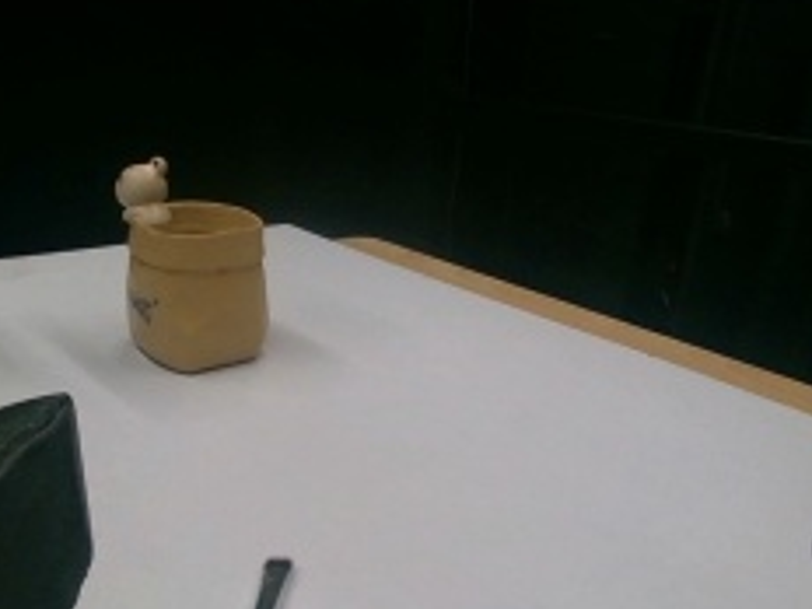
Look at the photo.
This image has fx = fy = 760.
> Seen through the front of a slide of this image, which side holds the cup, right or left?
left
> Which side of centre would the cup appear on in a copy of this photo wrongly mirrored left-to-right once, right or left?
right
